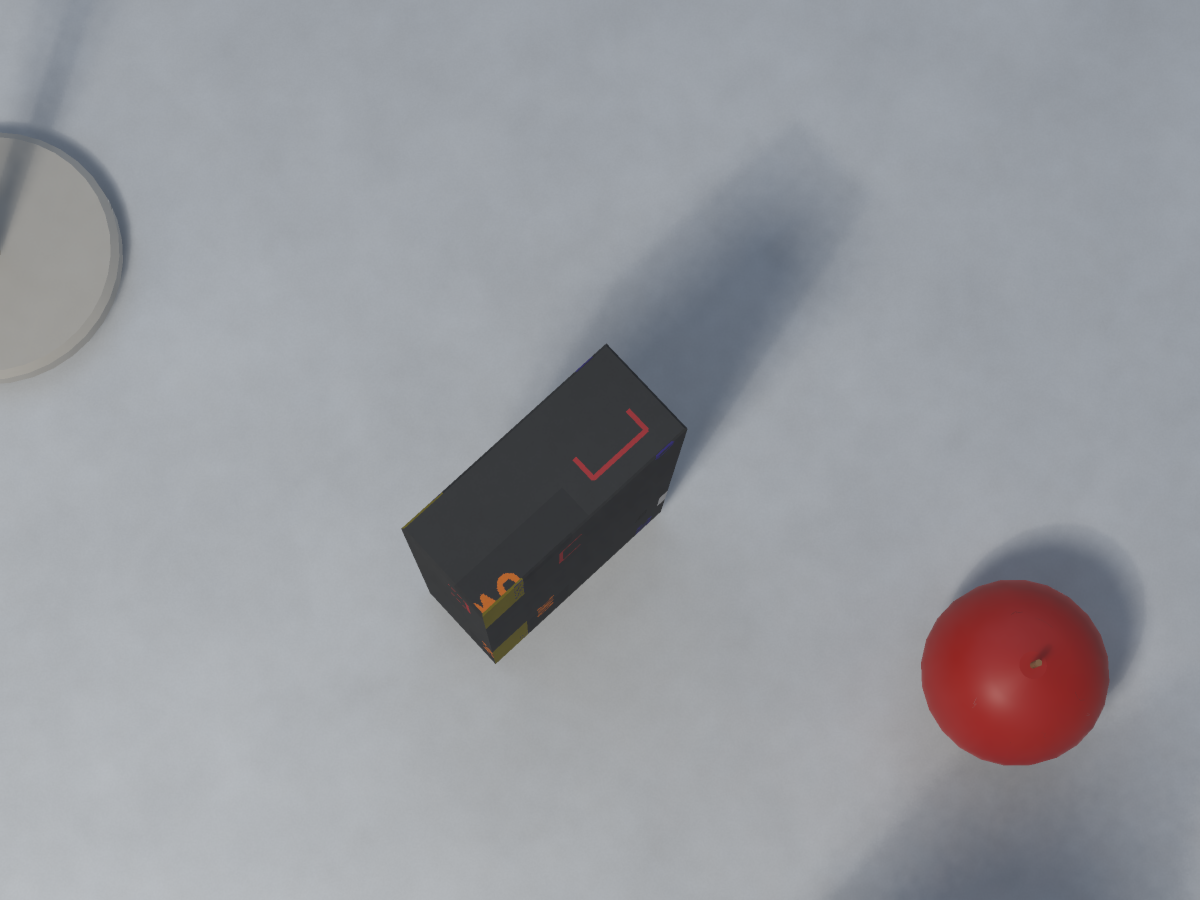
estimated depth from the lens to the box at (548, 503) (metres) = 0.730
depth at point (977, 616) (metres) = 0.851
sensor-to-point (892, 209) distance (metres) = 0.939
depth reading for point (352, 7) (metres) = 0.950
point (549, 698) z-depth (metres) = 0.899
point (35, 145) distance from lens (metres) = 0.922
